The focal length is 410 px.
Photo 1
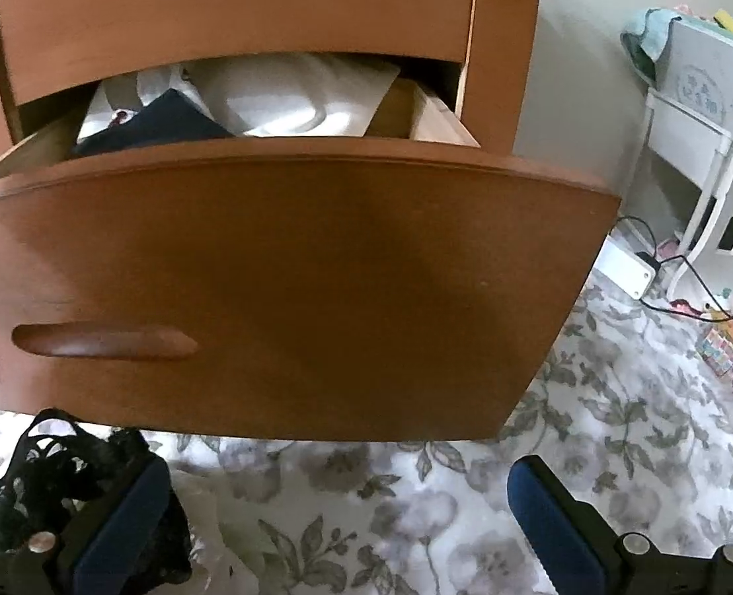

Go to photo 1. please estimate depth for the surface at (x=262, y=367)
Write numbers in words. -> Fifteen centimetres.
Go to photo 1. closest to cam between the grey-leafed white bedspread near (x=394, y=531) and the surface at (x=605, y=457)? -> The grey-leafed white bedspread near (x=394, y=531).
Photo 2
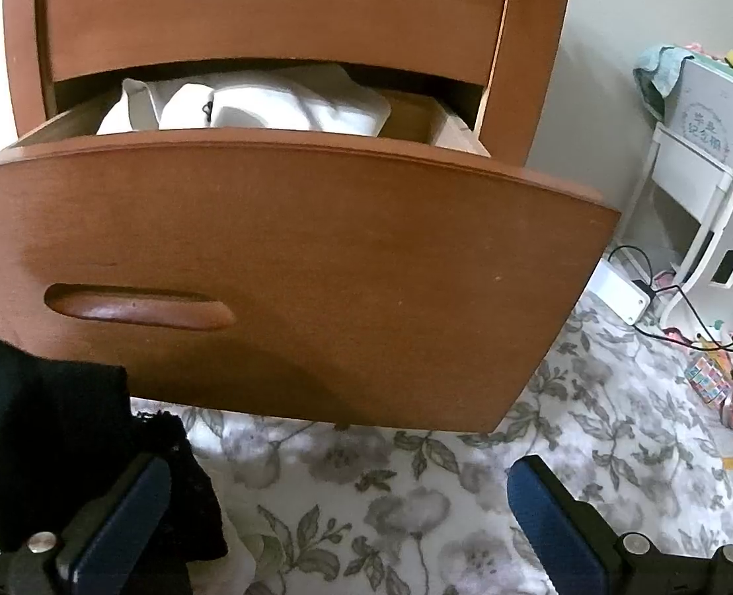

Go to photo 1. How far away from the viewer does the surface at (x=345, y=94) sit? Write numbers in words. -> Thirty-two centimetres.
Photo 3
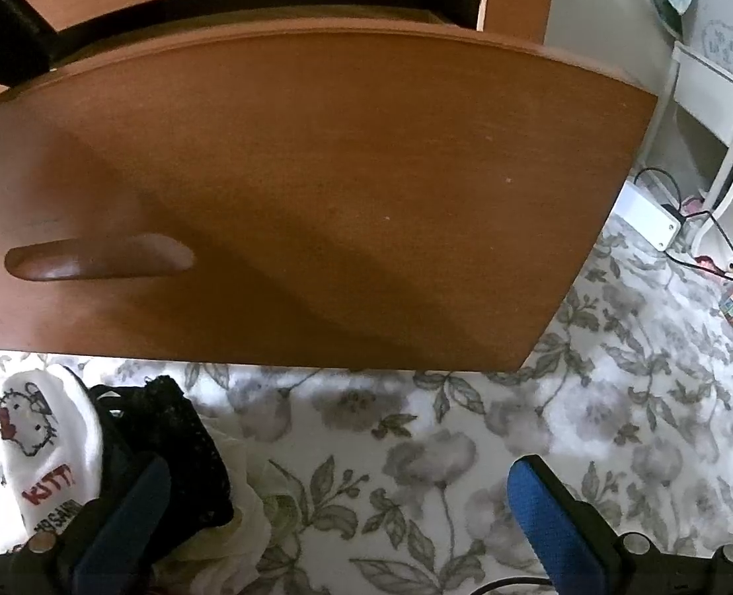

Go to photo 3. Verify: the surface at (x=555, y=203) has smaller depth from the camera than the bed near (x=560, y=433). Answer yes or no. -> Yes.
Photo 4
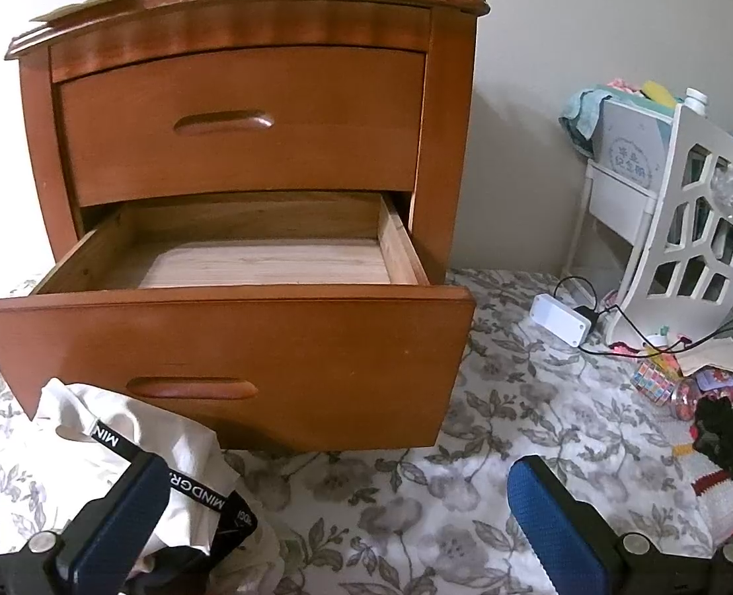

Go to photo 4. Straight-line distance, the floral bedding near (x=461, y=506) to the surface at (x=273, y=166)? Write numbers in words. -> Forty centimetres.
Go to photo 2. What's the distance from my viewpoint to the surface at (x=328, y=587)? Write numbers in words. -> Twenty-three centimetres.
